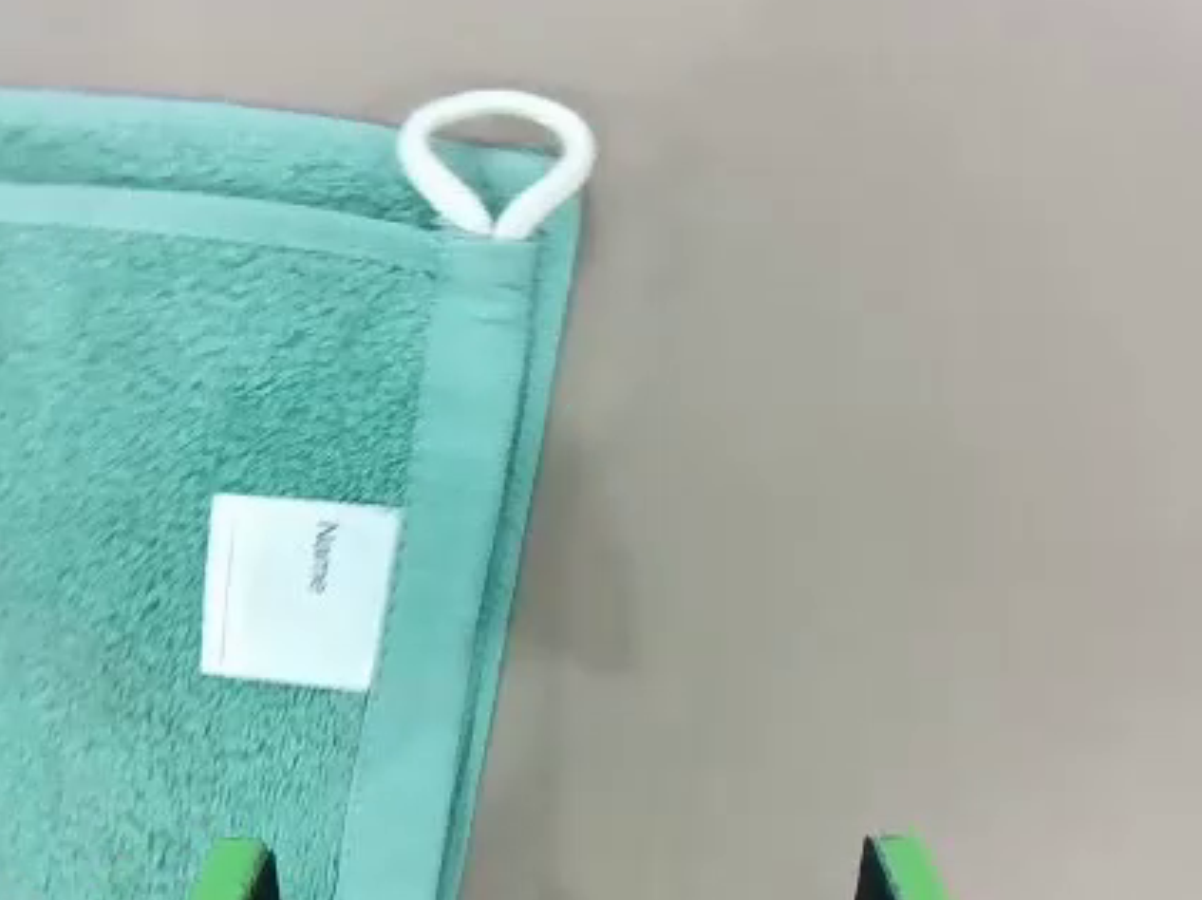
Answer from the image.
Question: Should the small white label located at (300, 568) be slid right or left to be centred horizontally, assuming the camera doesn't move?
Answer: Right.

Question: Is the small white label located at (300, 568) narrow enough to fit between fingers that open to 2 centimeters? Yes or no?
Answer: No.

